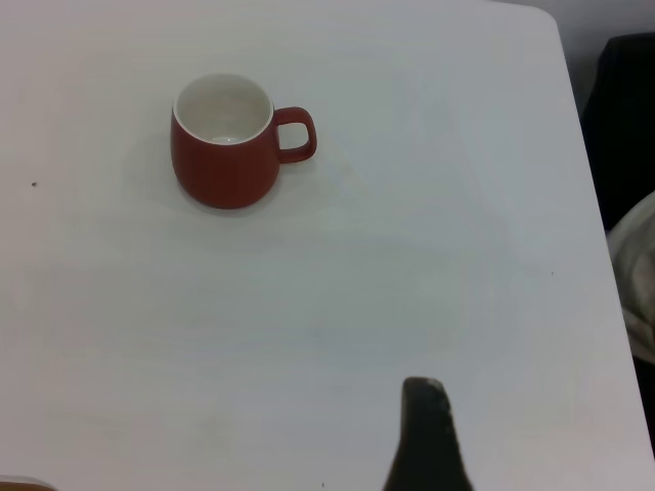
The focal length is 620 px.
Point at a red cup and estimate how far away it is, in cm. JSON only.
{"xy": [228, 155], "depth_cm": 49.6}
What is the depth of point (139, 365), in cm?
47.2
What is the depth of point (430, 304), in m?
0.52
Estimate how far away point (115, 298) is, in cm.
49.7
